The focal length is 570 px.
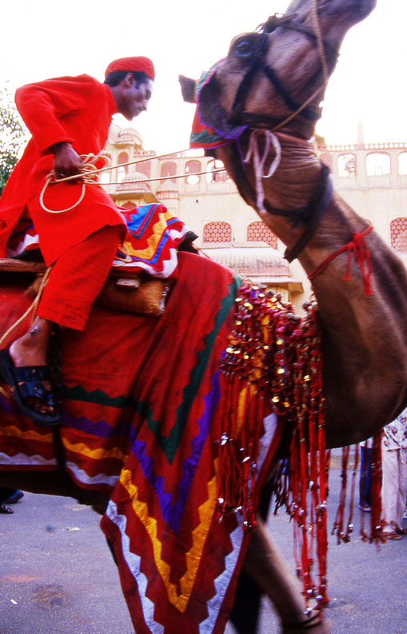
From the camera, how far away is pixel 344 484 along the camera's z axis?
2.14 m

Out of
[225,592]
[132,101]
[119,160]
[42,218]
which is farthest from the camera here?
[119,160]

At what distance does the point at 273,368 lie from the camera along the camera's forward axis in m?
1.90

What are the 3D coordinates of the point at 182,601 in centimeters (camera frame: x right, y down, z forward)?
(-6, 88, 181)

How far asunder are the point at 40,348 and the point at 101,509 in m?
0.73

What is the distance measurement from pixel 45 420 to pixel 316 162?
1.27 meters

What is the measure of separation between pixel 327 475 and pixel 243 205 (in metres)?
18.8

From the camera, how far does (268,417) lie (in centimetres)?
189

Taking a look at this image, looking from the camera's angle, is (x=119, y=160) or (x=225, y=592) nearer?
(x=225, y=592)

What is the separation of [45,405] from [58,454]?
23 centimetres

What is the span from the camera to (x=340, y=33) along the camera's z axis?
5.79 ft

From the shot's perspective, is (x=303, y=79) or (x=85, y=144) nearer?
(x=303, y=79)

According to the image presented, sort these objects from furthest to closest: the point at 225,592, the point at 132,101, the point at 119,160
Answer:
1. the point at 119,160
2. the point at 132,101
3. the point at 225,592

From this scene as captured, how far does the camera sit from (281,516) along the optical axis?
8065 millimetres

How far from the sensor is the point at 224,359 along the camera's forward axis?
1.93 m

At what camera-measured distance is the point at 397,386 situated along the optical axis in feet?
5.93

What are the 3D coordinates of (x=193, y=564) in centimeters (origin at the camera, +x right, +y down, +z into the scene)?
(-3, 77, 182)

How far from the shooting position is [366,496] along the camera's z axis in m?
7.02

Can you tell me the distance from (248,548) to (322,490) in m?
0.36

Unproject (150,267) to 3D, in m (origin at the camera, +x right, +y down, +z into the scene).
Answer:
(-0.19, -0.18, 2.08)

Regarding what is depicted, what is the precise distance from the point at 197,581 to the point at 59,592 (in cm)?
335

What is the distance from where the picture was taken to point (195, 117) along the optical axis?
2049 mm

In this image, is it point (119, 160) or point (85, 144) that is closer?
point (85, 144)
